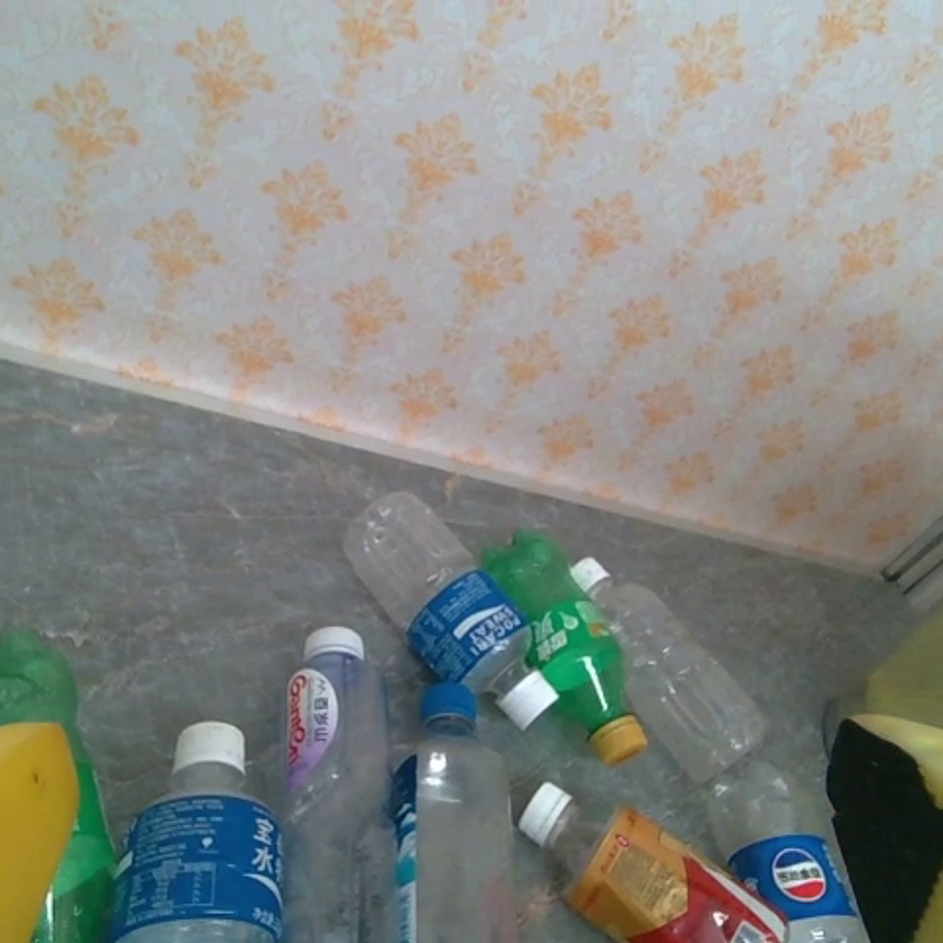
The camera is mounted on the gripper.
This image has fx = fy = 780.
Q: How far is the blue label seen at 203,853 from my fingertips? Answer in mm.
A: 237 millimetres
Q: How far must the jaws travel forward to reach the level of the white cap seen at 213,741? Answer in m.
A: 0.182 metres
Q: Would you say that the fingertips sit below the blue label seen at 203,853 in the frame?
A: No
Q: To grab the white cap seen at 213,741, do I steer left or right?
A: Left
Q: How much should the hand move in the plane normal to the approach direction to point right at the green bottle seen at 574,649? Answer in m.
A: 0.078 metres to the right, then 0.230 metres down
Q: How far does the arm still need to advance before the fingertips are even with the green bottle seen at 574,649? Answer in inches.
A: 12.2 inches
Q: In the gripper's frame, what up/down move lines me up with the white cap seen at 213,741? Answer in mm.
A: 181 millimetres down
